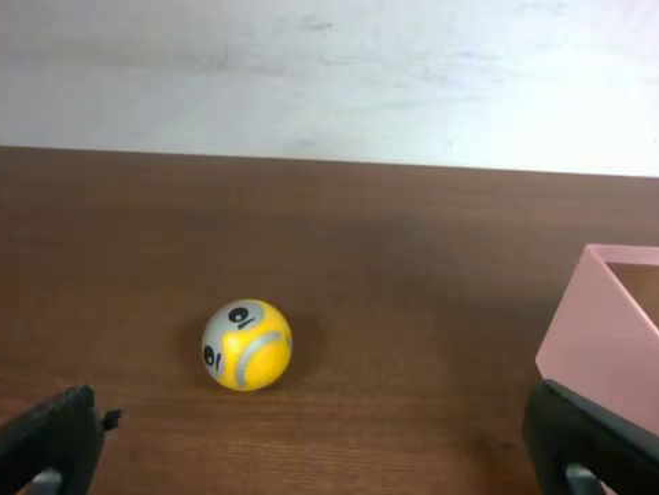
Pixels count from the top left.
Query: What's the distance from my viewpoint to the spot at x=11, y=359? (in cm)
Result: Around 30.8 centimetres.
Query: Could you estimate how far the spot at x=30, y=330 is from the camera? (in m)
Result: Around 0.333 metres.
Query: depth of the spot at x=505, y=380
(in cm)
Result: Around 31.5 centimetres.
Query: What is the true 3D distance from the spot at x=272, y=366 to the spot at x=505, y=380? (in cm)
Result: Around 16.4 centimetres.
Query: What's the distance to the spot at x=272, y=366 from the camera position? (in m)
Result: Around 0.282 metres.
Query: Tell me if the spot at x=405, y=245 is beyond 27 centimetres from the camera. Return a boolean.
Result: True
